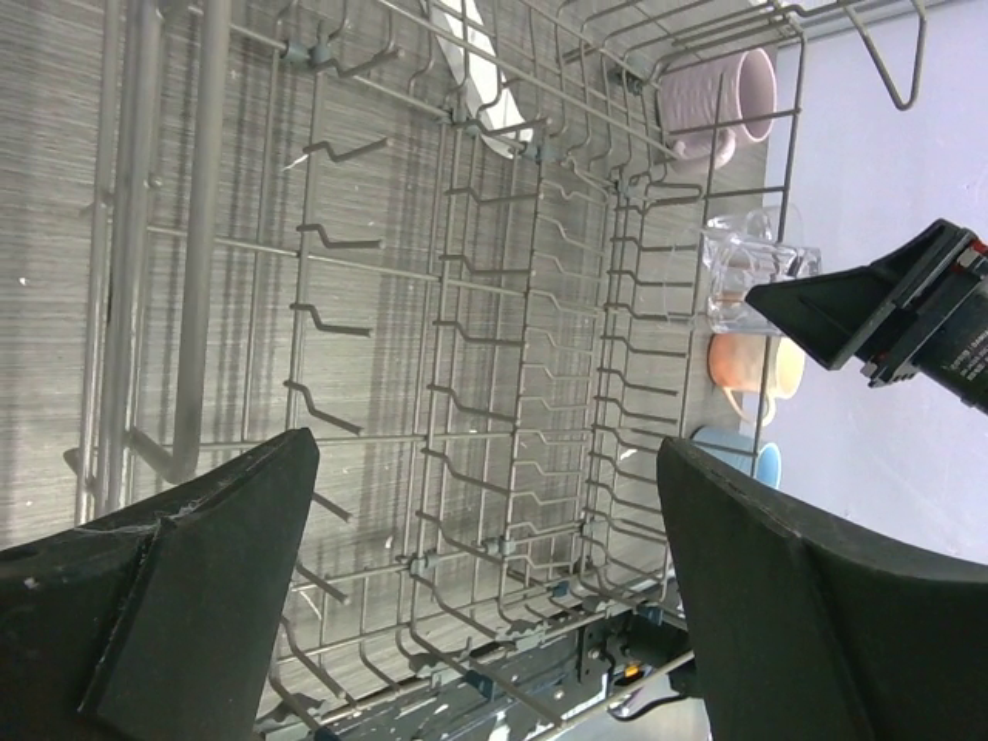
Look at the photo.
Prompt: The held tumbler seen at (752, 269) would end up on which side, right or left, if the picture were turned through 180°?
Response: left

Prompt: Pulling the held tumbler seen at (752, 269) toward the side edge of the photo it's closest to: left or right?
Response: right

